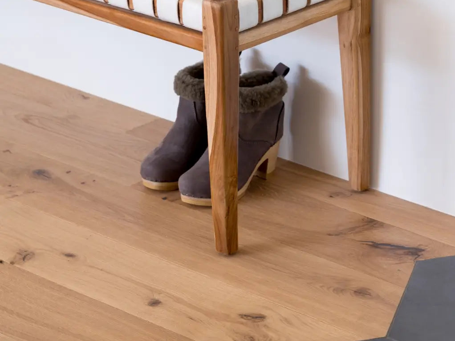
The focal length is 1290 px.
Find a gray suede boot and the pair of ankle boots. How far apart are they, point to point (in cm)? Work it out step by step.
Gray suede boot: at (249, 134), depth ≈ 238.6 cm
Pair of ankle boots: at (192, 134), depth ≈ 243.6 cm
Gap in the image plane ≈ 10.8 cm
Depth gap = 243.6 − 238.6 = 5.0 cm
Straight-line distance = √(gap in the image plane² + depth gap²) = √(10.8² + 5.0²) = 11.9 cm
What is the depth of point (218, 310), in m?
2.102
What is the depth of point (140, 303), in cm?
211.4
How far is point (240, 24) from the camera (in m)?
2.071
